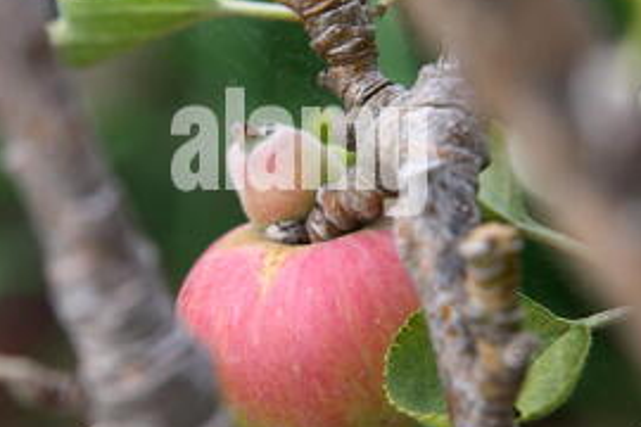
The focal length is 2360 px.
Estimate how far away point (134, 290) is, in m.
0.394
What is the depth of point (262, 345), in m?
0.574
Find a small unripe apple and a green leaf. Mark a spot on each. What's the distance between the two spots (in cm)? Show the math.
Small unripe apple: pixel (302, 335), depth ≈ 57.1 cm
Green leaf: pixel (537, 383), depth ≈ 55.6 cm
Gap in the image plane ≈ 5.6 cm
Depth gap = 57.1 - 55.6 = 1.5 cm
Distance = √(gap in the image plane² + depth gap²) = √(5.6² + 1.5²) = 5.8 cm
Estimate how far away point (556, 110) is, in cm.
33.4
